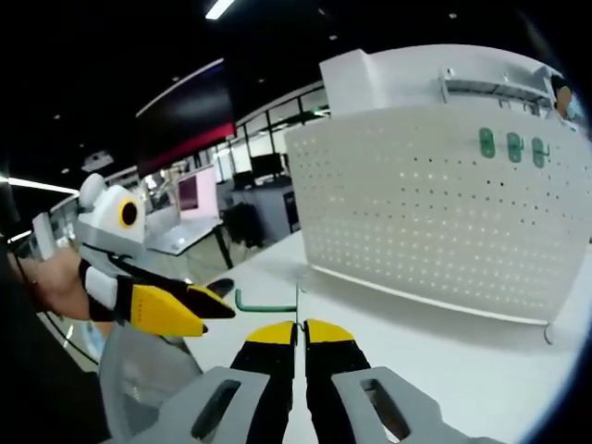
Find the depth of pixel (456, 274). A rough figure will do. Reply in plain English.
In this image, the depth of pixel (456, 274) is roughly 269 mm.

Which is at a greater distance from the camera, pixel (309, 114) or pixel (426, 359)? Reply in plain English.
Comparing pixel (309, 114) with pixel (426, 359), the object at greater depth is pixel (309, 114).

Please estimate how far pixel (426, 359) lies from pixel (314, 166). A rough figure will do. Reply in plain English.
Pixel (426, 359) and pixel (314, 166) are 436 mm apart.

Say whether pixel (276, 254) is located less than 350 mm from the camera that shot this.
No

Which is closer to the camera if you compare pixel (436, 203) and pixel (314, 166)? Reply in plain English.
Depth-wise, of pixel (436, 203) and pixel (314, 166), the nearer is pixel (436, 203).

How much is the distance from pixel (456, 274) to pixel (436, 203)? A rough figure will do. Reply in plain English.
Measured in 3D, the distance from pixel (456, 274) to pixel (436, 203) is 140 mm.

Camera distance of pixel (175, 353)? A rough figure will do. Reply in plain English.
The estimated depth of pixel (175, 353) from the camera is 273 mm.

